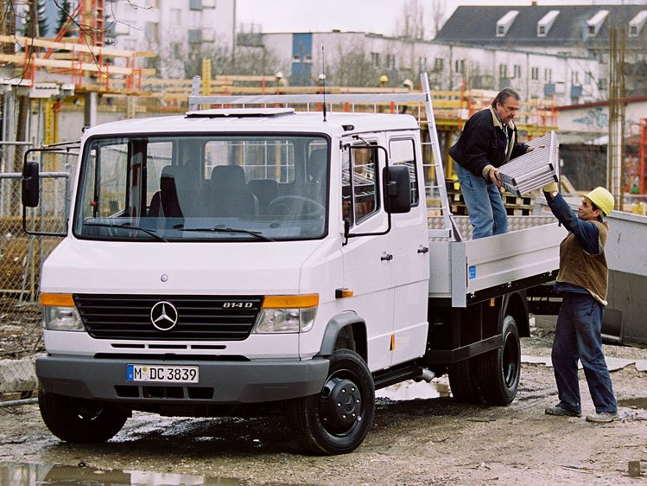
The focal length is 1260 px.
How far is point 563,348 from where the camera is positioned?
10594mm

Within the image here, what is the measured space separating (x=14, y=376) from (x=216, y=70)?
206 ft

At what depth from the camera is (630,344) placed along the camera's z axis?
51.9ft

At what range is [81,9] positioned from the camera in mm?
30260

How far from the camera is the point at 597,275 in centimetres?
1036

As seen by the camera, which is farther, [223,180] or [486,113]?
[486,113]

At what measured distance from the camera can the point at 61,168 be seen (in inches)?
1167

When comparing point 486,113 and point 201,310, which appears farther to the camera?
point 486,113

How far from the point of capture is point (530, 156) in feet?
34.8

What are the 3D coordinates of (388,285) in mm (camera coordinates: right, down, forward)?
(468, 309, 9135)

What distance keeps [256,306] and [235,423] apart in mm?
2421

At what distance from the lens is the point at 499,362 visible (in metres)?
11.1

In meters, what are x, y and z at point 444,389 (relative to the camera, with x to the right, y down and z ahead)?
(1.19, 1.44, 12.43)

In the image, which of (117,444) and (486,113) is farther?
(486,113)

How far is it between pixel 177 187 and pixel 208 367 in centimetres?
135

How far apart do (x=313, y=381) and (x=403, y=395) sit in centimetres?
405

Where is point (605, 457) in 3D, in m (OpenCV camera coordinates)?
(1.95, 1.49, 8.77)

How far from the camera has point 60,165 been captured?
2915 centimetres

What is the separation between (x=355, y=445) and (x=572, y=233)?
2798 mm

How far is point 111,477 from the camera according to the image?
26.0 feet

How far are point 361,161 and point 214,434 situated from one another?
2442 mm
